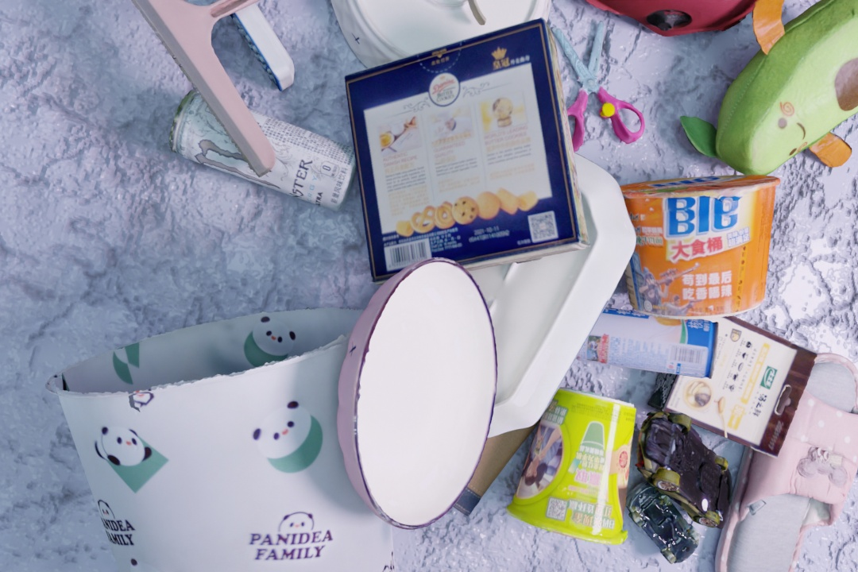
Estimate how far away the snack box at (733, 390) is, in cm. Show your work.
Edge pixels: (656, 377), (787, 433)
True size ≈ 14.0 cm
Size in pixels = √((787 - 656)² + (433 - 377)²) = 142 px
Focal length ≈ 730 px
Depth = focal length · true size / size in pixels = 730 · 14.0 / 142 = 72.0 cm
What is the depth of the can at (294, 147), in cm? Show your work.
Edge pixels: (174, 118), (351, 179)
True size ≈ 16.0 cm
Size in pixels = √((351 - 174)² + (179 - 118)²) = 187 px
Depth = focal length · true size / size in pixels = 730 · 16.0 / 187 = 62.5 cm
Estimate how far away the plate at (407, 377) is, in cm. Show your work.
Edge pixels: (425, 259), (412, 528)
True size ≈ 19.6 cm
Size in pixels = √((425 - 412)² + (528 - 259)²) = 269 px
Depth = focal length · true size / size in pixels = 730 · 19.6 / 269 = 53.2 cm
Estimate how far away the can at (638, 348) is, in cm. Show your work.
Edge pixels: (589, 334), (713, 349)
True size ≈ 11.6 cm
Size in pixels = √((713 - 589)² + (349 - 334)²) = 125 px
Depth = focal length · true size / size in pixels = 730 · 11.6 / 125 = 67.7 cm
